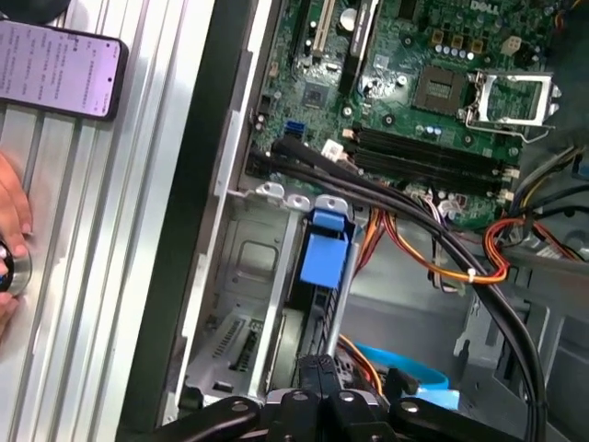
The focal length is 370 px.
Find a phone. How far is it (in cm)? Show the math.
Pixel: (59, 69)
Edges: (51, 111), (65, 30)
Size in pixels = √((65 - 51)² + (111 - 30)²) = 82 px
True size ≈ 7.8 cm
Depth = focal length × true size / size in pixels = 370 × 7.8 / 82 = 35.2 cm
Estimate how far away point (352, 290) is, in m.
0.355
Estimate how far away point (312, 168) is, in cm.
27.0
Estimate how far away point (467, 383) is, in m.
0.332
